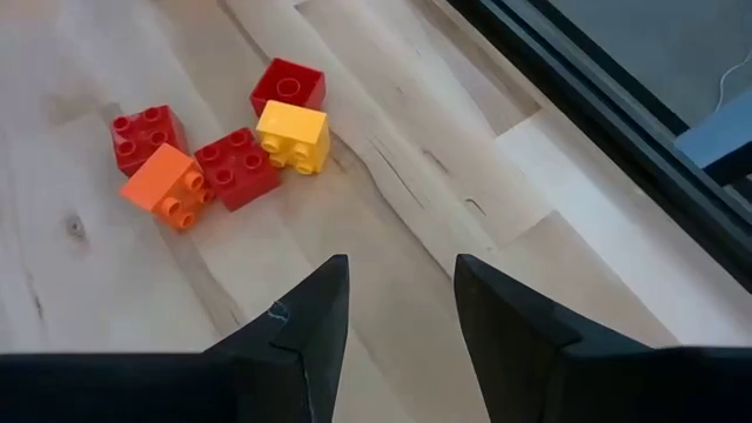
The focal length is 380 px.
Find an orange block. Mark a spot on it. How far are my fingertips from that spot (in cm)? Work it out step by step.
Where the fingertips would meet: at (411, 275), depth ≈ 10.9 cm
Orange block: at (166, 188), depth ≈ 17.7 cm
Ahead = object depth - fingertip depth = 17.7 - 10.9 = 6.8 cm
Right of the fingertips ≈ -10.8 cm
Down from the fingertips ≈ -2.8 cm
Straight-line distance = sqrt(ahead^2 + right^2 + down^2) = sqrt(6.8^2 + (-10.8)^2 + (-2.8)^2) = 13.1 cm
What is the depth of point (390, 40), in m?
0.261
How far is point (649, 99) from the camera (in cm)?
132.4
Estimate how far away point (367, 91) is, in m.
0.243
